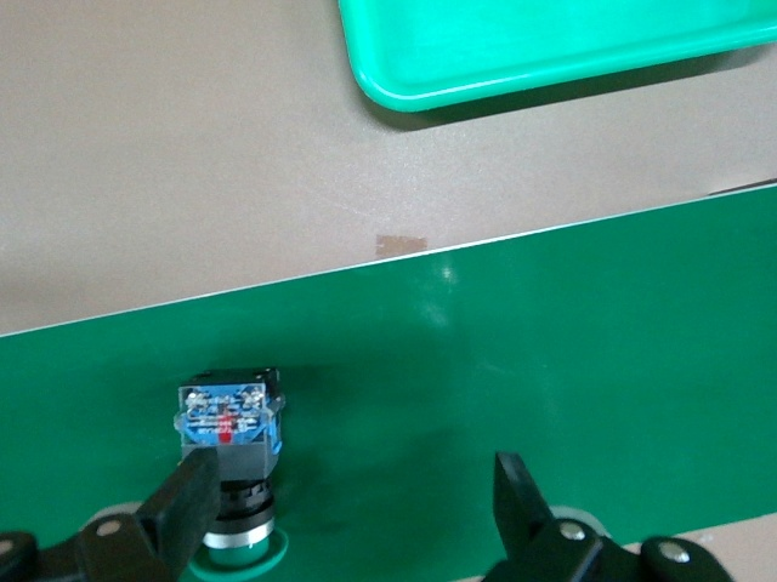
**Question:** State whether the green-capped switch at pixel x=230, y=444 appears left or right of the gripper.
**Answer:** left

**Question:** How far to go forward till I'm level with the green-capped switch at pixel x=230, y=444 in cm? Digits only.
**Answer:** 1.3

